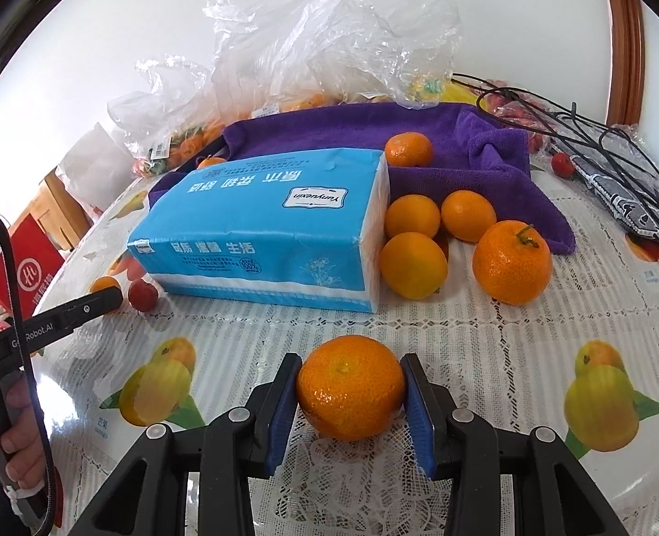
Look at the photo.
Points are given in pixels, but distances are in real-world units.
* **Euclidean the point at (507, 406)–the point at (411, 372):** 0.052 metres
* **the point at (536, 115) distance from lens:** 0.231 metres
* **the point at (411, 372) distance from viewpoint:** 0.094 metres
* **foreground pick, the point at (165, 153) vs the point at (172, 478):** The point at (172, 478)
